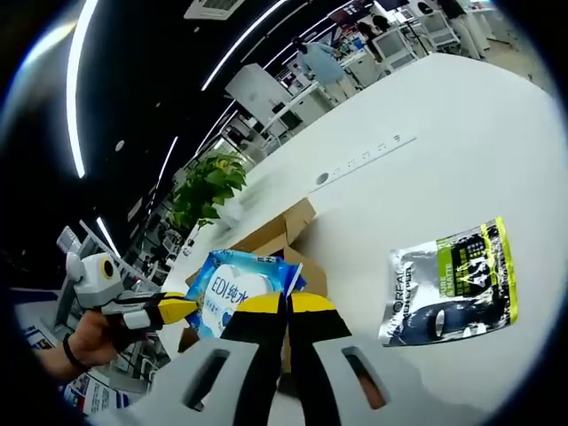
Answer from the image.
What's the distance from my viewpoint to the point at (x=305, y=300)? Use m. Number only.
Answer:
0.095
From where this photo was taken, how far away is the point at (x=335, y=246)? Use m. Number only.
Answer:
0.294
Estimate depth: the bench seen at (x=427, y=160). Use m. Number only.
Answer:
0.239
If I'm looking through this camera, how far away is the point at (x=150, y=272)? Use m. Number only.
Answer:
4.467
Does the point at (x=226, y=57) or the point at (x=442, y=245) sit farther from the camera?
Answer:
point at (x=226, y=57)
